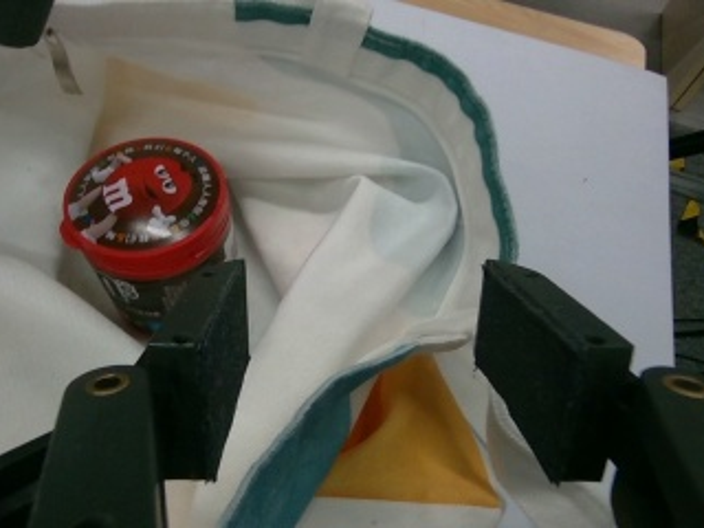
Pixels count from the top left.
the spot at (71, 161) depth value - 23 cm.
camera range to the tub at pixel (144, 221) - 18 cm.
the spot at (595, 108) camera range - 37 cm.
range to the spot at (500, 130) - 34 cm.
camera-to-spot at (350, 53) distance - 21 cm.
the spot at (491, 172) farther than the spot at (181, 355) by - 13 cm.
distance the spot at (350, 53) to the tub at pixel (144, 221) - 11 cm.
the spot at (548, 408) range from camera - 8 cm.
